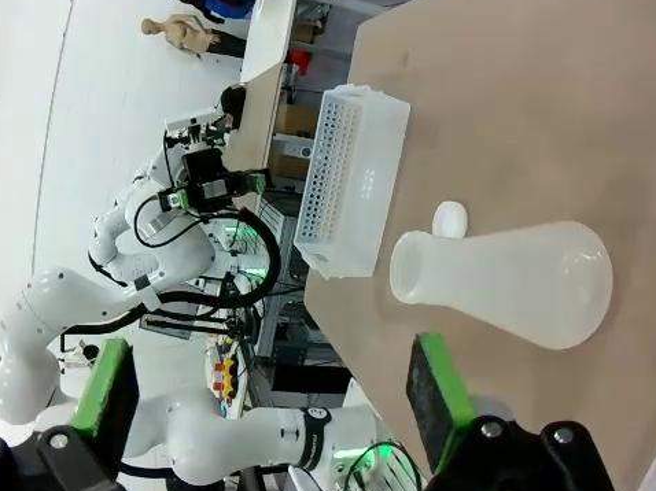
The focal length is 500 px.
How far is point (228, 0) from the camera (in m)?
3.458
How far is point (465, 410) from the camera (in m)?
0.097
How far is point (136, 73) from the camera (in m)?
3.970
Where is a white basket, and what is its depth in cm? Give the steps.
Position in the image: (350, 248)
Opposite edges: (330, 276), (369, 88)
Apparent size = sqrt((369 - 330)^2 + (276 - 88)^2) = 192 px
Real size: about 27.4 cm
Distance from the camera = focal length * real size / apparent size = 500 * 27.4 / 192 = 71.4 cm
